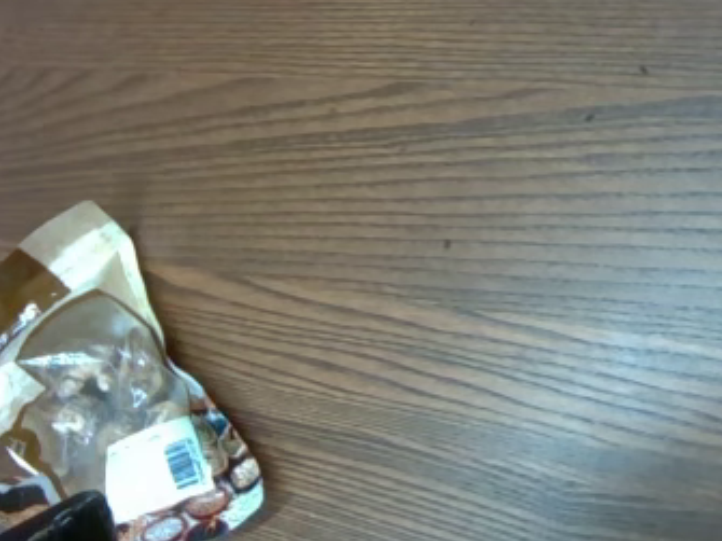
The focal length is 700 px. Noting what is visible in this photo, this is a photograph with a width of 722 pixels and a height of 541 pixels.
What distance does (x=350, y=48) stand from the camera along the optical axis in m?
0.41

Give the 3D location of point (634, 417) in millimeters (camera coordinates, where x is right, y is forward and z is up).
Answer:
(126, 309, -68)

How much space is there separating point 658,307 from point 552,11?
0.17 m

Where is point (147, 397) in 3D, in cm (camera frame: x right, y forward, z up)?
(-11.0, 38.4, -6.7)

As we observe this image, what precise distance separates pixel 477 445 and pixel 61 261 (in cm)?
25.7

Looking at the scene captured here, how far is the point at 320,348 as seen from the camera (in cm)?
38.2

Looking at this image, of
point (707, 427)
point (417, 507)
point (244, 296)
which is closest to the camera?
point (707, 427)

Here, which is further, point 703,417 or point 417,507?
point 417,507

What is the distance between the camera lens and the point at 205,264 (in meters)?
0.42

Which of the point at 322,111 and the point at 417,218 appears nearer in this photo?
the point at 417,218

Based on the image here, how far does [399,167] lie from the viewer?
382 mm

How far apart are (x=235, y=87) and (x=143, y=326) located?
0.15 m

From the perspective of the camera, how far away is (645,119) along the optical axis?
0.33 meters

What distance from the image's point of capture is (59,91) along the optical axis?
19.61 inches

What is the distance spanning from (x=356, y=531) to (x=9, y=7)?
17.42 inches

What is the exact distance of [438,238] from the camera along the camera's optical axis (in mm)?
365

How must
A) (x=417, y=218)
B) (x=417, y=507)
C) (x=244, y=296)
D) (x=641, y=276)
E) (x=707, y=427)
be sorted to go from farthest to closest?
(x=244, y=296), (x=417, y=218), (x=417, y=507), (x=641, y=276), (x=707, y=427)

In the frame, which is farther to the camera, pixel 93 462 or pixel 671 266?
pixel 93 462

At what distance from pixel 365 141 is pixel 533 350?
15.0cm

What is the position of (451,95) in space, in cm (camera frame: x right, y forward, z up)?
(5.0, 37.7, 9.5)

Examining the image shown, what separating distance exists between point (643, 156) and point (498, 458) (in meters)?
0.16

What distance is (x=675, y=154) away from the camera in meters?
0.32

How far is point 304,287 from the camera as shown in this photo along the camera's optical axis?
39.3 cm
